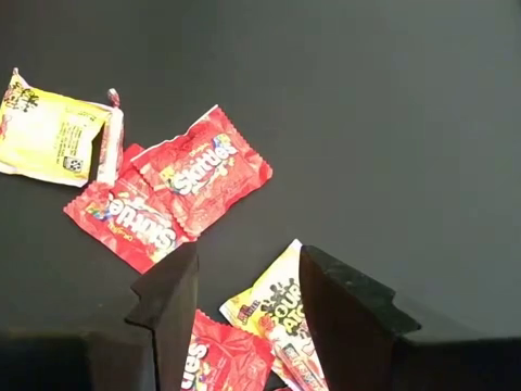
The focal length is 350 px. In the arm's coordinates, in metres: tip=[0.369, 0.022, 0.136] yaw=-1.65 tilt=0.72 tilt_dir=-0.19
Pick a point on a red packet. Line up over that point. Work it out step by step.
Red packet: at (203, 164)
Where the gripper would land: (216, 294)
Error right in the image ≈ -0.012 m
Error up in the image ≈ 0.090 m
Image right, in the arm's axes = (cos(yaw), sin(yaw)) = (cos(-1.65), sin(-1.65)) = (-0.079, -0.997)
Image up, in the arm's axes = (-sin(yaw), cos(yaw)) = (0.997, -0.079)
Move = error right × image right + error up × image up = -0.012 × (-0.079, -0.997) + 0.090 × (0.997, -0.079) = (0.091, 0.005) m
Goal = tip + move = (0.369, 0.022) + (0.091, 0.005) = (0.460, 0.027) m
Distance to move = √(0.091² + 0.005²) = 0.091 m
Lined up already (within 0.02 m)? 0.091 ≥ 0.02, so no
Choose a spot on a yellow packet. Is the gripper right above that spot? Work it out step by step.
Yellow packet: at (37, 148)
Where the gripper would land: (216, 294)
Error right in the image ≈ -0.126 m
Error up in the image ≈ 0.093 m
Image right, in the arm's axes = (cos(yaw), sin(yaw)) = (cos(-1.65), sin(-1.65)) = (-0.079, -0.997)
Image up, in the arm's axes = (-sin(yaw), cos(yaw)) = (0.997, -0.079)
Move = error right × image right + error up × image up = -0.126 × (-0.079, -0.997) + 0.093 × (0.997, -0.079) = (0.103, 0.118) m
Goal = tip + move = (0.369, 0.022) + (0.103, 0.118) = (0.472, 0.140) m
Distance to move = √(0.103² + 0.118²) = 0.157 m
Lined up (within 0.02 m)? 0.157 ≥ 0.02, so no
